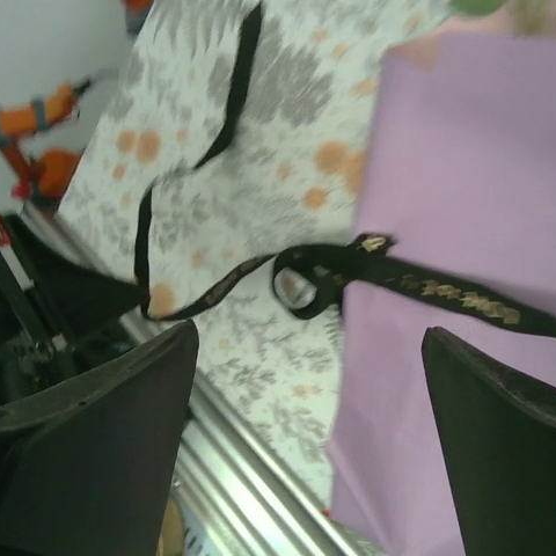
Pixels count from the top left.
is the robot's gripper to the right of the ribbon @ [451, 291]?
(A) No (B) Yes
(A) No
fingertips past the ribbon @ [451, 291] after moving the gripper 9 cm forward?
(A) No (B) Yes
(A) No
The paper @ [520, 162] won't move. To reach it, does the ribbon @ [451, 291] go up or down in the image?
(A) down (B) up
(B) up
